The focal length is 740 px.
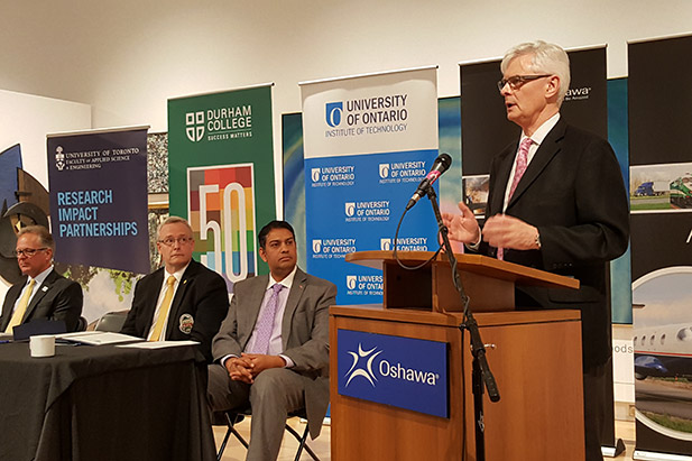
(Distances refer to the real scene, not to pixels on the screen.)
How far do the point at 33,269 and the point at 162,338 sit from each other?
119 centimetres

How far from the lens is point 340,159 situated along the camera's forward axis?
5105mm

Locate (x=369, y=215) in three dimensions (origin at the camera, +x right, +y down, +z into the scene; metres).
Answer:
(0.16, -0.10, 5.03)

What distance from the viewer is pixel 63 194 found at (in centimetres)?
657

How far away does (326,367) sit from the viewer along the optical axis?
408 centimetres

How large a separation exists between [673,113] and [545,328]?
275 centimetres

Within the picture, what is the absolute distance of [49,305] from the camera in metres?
4.79

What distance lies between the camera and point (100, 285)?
6828 mm

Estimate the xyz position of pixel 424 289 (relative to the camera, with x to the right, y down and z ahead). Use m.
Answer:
(0.25, 0.19, 2.33)

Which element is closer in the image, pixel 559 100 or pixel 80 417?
pixel 559 100

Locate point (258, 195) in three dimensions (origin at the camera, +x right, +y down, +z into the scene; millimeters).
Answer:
(-649, -258, 5527)

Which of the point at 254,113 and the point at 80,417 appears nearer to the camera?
the point at 80,417

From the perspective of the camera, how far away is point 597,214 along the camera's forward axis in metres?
2.27

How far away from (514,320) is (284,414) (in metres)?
2.07

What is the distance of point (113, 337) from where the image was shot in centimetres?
364

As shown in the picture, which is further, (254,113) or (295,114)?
(295,114)

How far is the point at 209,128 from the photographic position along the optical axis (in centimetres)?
572

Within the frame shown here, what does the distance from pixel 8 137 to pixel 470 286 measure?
6543 millimetres

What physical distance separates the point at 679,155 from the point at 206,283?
2.85m

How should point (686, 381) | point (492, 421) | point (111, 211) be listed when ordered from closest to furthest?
point (492, 421) → point (686, 381) → point (111, 211)

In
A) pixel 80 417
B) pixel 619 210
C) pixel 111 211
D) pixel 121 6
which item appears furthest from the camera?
pixel 121 6

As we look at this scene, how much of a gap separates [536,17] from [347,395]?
437cm

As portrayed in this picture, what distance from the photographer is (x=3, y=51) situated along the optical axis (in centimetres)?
837
